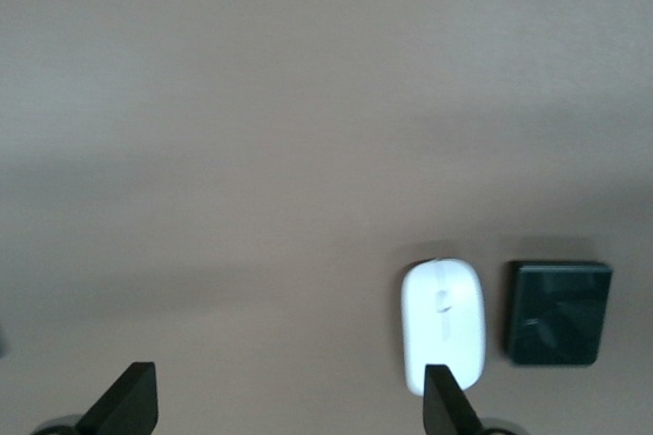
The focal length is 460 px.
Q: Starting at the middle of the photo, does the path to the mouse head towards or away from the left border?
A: Away from.
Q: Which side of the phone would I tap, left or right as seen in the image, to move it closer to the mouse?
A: Right.
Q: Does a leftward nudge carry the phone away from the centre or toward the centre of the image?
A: Toward the centre.
